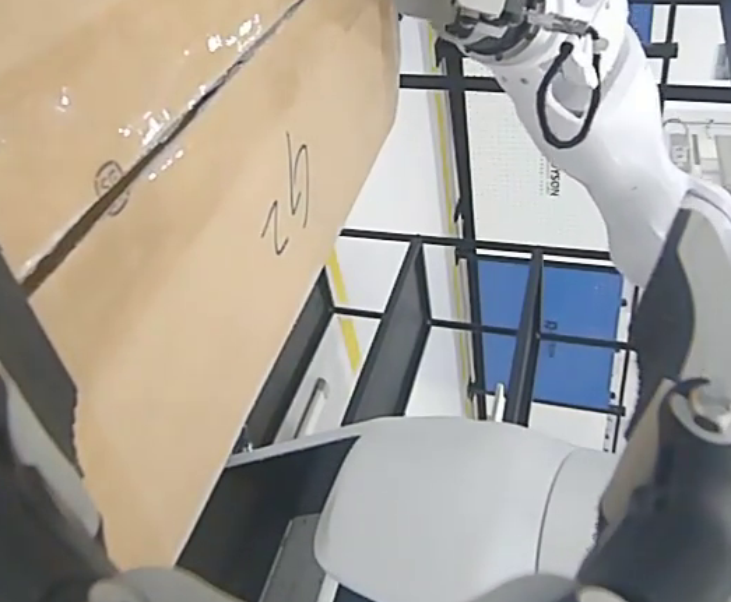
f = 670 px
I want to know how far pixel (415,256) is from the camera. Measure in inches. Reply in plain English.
Pixel (415,256) sits 74.6in from the camera.
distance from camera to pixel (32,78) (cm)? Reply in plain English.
The distance between the lens and pixel (32,78) is 12.6cm.
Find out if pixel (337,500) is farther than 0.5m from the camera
yep
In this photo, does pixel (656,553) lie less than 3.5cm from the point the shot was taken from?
nope
